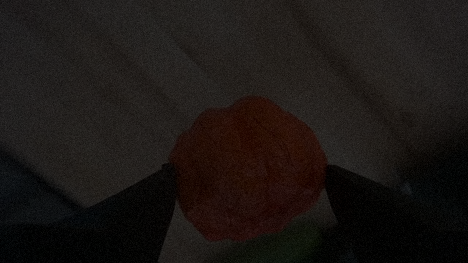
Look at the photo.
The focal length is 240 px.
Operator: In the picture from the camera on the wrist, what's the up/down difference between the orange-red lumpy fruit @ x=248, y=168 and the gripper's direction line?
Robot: up 1.0 centimetres
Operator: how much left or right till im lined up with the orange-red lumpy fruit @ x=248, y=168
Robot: left 0.4 centimetres
